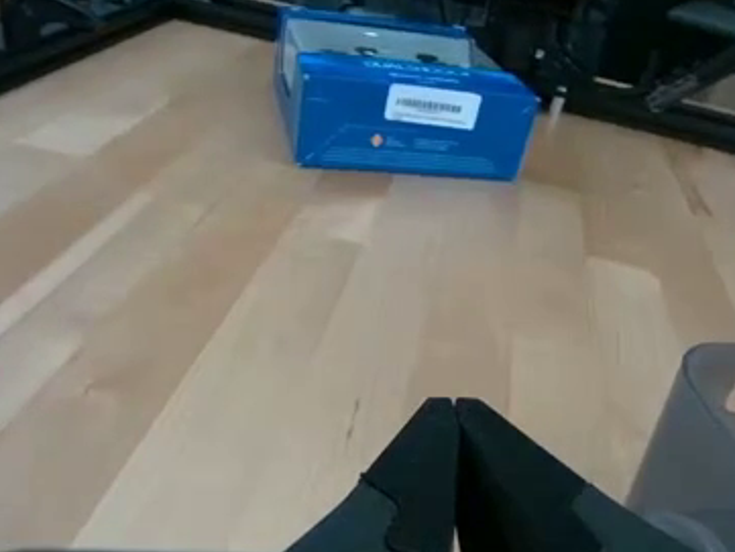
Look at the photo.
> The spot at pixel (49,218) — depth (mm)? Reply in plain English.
Seen from the camera, the spot at pixel (49,218) lies at a depth of 370mm.
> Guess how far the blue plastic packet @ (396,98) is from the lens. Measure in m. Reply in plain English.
The blue plastic packet @ (396,98) is at a depth of 0.459m.
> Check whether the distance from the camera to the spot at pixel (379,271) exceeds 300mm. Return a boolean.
true
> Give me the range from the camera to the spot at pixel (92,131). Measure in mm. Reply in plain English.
Looking through the camera, the spot at pixel (92,131) is about 470mm away.
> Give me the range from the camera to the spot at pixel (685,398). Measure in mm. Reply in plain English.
The camera is separated from the spot at pixel (685,398) by 206mm.
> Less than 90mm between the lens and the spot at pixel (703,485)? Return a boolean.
false
